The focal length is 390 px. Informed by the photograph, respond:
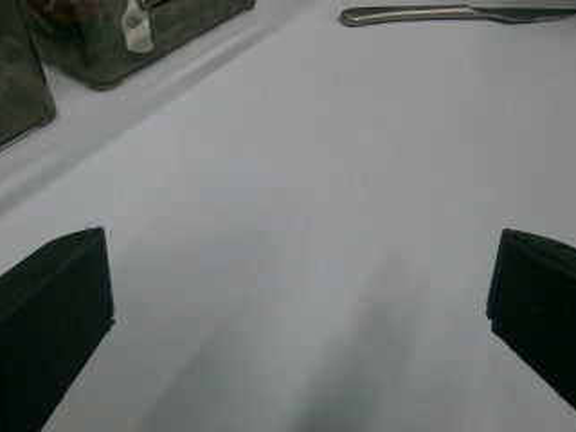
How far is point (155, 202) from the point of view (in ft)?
0.528

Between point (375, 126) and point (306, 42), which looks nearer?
point (375, 126)

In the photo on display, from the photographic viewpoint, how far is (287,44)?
10.13 inches

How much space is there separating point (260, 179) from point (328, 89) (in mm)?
86

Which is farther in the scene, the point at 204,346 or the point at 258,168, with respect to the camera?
the point at 258,168

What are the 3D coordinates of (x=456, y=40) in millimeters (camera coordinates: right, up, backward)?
(122, 127, -290)

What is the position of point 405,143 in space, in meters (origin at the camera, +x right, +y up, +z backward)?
(0.061, 0.038, -0.207)

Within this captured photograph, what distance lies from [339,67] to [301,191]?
112mm

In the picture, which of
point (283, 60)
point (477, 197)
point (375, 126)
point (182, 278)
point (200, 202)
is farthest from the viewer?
point (283, 60)

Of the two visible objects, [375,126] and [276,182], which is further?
[375,126]

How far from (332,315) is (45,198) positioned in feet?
0.404

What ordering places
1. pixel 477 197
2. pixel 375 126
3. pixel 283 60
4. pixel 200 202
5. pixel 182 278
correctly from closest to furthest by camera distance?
pixel 182 278
pixel 200 202
pixel 477 197
pixel 375 126
pixel 283 60

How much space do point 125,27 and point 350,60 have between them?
13.7 centimetres

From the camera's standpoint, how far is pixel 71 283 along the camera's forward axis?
0.070m

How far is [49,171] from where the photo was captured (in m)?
0.163

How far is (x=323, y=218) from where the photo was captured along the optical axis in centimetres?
16.8

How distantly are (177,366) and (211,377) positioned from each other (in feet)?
0.037

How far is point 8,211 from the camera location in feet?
0.484

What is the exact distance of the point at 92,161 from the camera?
170 mm

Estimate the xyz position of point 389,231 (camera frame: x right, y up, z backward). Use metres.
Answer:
(0.043, -0.006, -0.168)

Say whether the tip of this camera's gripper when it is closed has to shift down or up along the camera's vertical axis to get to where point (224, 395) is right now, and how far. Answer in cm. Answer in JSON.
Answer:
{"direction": "down", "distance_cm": 4.7}

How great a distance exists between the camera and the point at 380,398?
0.407ft

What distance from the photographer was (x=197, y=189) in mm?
168

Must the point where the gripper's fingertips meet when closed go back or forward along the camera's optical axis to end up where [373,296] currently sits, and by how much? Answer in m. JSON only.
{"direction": "forward", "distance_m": 0.033}

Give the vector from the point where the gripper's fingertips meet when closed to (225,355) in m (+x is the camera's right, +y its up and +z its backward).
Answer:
(-0.023, -0.038, -0.012)

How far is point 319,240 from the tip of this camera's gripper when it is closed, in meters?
0.047

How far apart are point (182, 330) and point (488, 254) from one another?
0.127 metres
